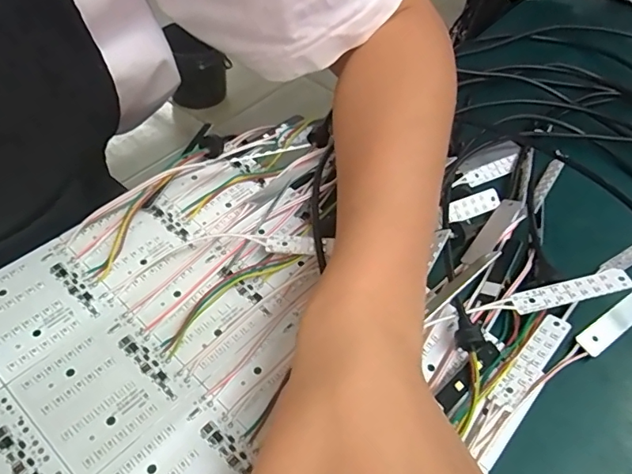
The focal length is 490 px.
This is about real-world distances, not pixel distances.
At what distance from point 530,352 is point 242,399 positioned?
0.14m

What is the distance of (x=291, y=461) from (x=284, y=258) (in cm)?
11.8

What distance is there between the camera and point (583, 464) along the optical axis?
207mm

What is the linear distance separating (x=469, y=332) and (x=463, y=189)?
0.331 feet

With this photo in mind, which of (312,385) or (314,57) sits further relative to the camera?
(314,57)

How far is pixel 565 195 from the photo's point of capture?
0.30m

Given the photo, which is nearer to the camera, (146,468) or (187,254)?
(146,468)

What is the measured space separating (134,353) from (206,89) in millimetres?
1463

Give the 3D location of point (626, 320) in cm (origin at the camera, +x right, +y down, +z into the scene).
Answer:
(17.5, 4.7, 27.2)

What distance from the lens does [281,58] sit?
0.880 ft

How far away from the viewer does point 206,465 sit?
19.6cm

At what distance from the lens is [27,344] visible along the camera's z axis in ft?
0.72

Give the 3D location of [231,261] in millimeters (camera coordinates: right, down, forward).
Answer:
(-44, 13, 258)

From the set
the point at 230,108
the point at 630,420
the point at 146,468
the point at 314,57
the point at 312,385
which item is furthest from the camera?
the point at 230,108

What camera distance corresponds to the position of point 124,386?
213 millimetres

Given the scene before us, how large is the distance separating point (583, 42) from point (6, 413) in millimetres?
499

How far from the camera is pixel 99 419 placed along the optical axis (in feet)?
0.67

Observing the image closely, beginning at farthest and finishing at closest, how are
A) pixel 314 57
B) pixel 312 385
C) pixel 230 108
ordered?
1. pixel 230 108
2. pixel 314 57
3. pixel 312 385

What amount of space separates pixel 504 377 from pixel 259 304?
0.12m

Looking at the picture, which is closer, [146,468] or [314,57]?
[146,468]

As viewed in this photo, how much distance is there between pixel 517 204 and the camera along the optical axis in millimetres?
289

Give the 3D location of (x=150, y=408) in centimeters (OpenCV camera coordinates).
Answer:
(-7.0, 7.3, 20.8)

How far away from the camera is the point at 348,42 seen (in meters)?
0.26
